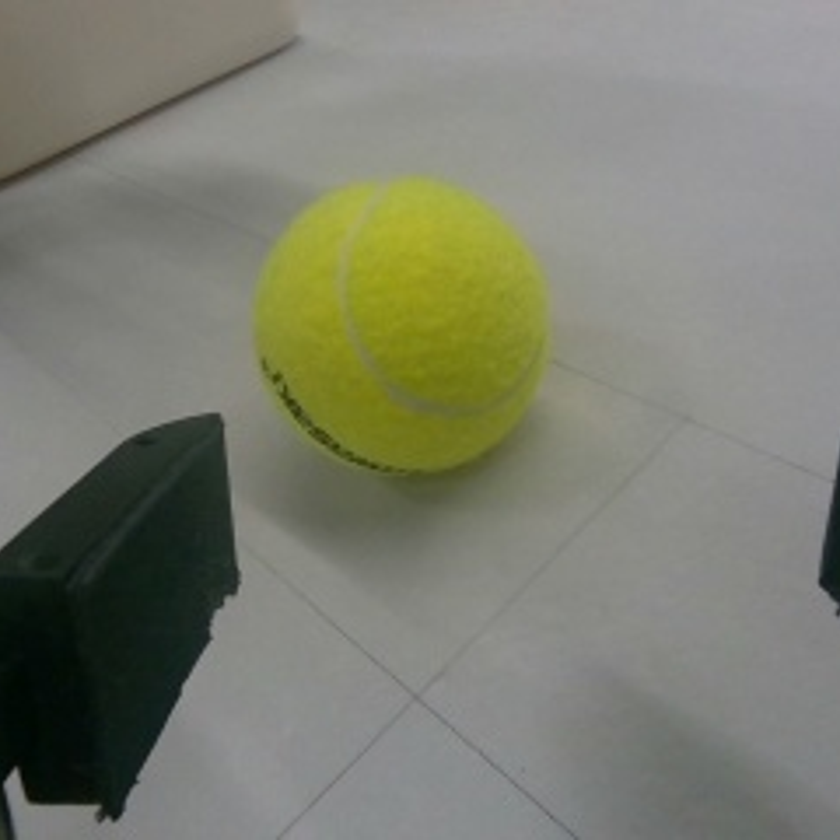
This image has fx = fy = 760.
the tennis ball_width (m): 0.060
viewer distance to the tennis ball (m): 0.140
